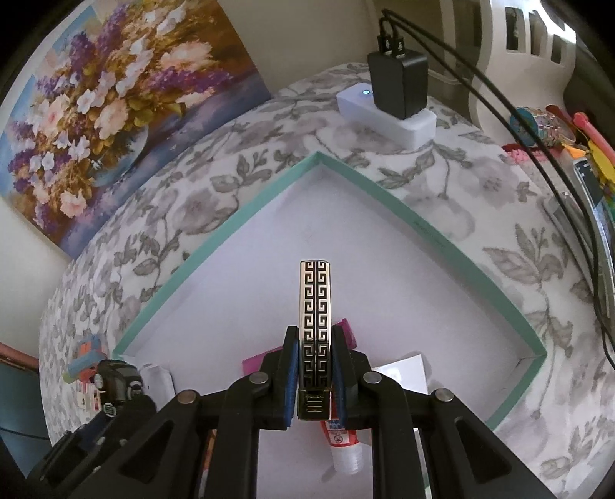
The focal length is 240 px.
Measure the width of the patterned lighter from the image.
Around 0.6 inches across.
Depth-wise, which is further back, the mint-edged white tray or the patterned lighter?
The mint-edged white tray, it's more distant.
